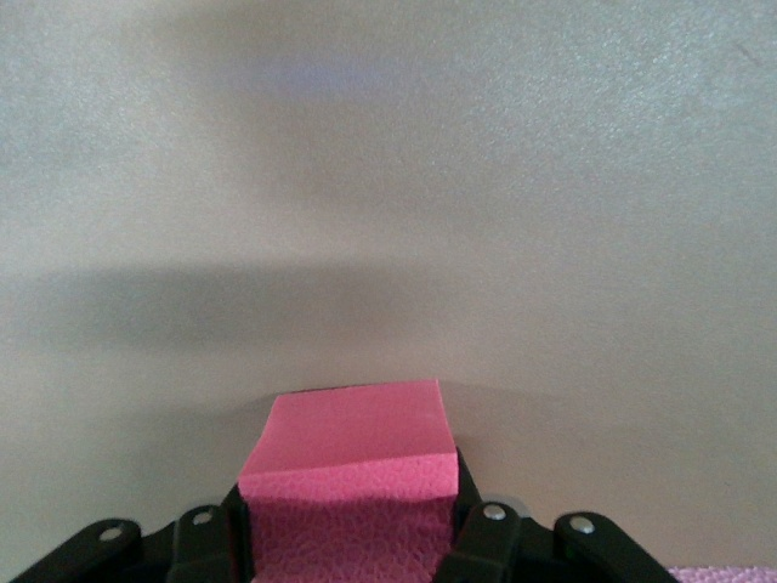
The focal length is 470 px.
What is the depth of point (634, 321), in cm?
16.5
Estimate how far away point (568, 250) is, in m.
0.161
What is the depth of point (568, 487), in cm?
18.1
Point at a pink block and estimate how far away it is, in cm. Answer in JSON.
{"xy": [349, 479], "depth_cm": 12.1}
